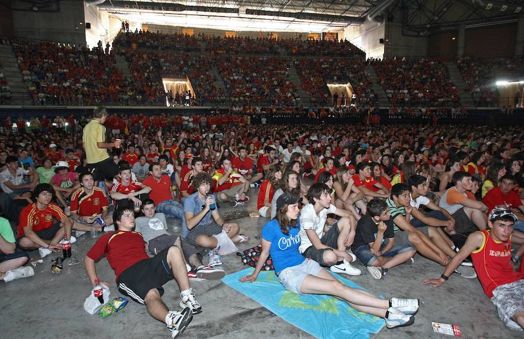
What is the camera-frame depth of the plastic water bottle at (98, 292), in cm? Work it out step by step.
Opposite edges: (97, 278), (100, 303)
Physical size parallel to the image plane ≈ 29.1 cm
Size in pixels = √((100 - 97)² + (303 - 278)²) = 25 px
Focal length ≈ 320 px
Depth = focal length · physical size / size in pixels = 320 · 29.1 / 25 = 372.5 cm
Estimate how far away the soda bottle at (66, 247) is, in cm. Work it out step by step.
Opposite edges: (64, 237), (66, 258)
Physical size parallel to the image plane ≈ 33.8 cm
Size in pixels = √((66 - 64)² + (258 - 237)²) = 21 px
Depth = focal length · physical size / size in pixels = 320 · 33.8 / 21 = 515.0 cm
